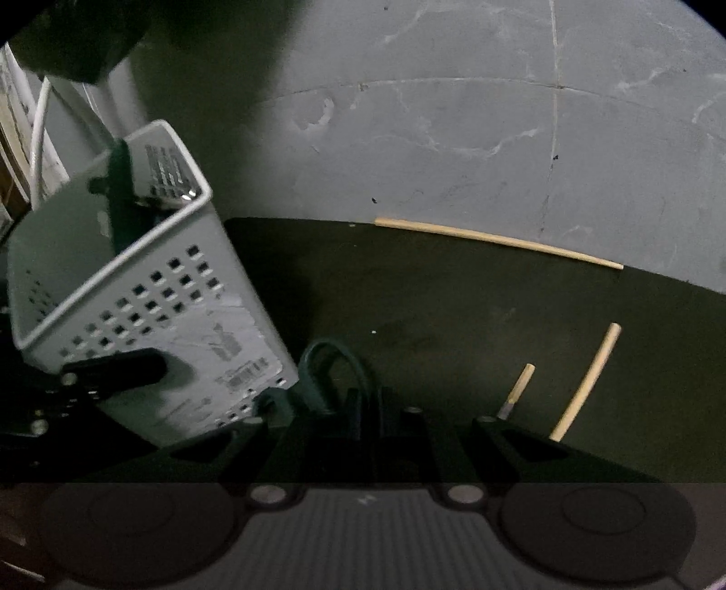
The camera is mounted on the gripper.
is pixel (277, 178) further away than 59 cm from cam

no

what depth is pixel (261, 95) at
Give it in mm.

approx. 249 mm

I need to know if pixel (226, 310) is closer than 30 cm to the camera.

yes

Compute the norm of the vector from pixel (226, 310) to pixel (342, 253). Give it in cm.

approx. 17.0 cm

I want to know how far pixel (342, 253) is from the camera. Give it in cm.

approx. 30.8 cm

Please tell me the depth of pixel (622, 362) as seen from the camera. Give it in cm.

approx. 17.5 cm

